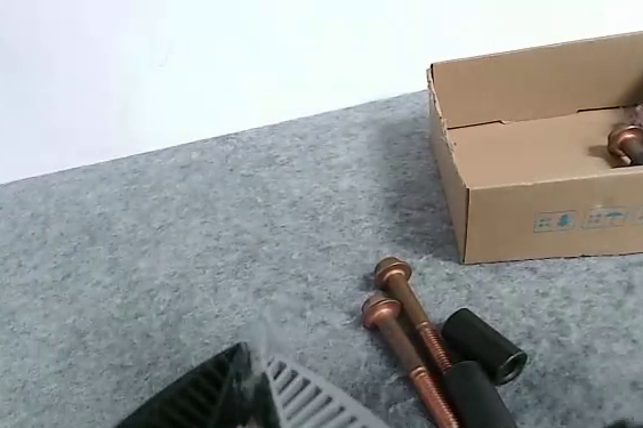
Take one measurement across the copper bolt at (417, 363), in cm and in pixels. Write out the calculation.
Physical size: about 6.7 cm
Opposite edges: (369, 297), (455, 416)
Size in the image = sqrt((455 - 369)^2 + (416 - 297)^2) = 147 px
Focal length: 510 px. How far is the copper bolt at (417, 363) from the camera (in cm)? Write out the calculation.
Depth = focal length * physical size / size in the image = 510 * 6.7 / 147 = 23.2 cm
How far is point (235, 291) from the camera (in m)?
0.291
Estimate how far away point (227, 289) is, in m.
0.294
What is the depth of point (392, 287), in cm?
25.8
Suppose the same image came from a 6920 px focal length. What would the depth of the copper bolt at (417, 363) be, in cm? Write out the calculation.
Depth = focal length * physical size / size in the image = 6920 * 6.7 / 147 = 315.4 cm
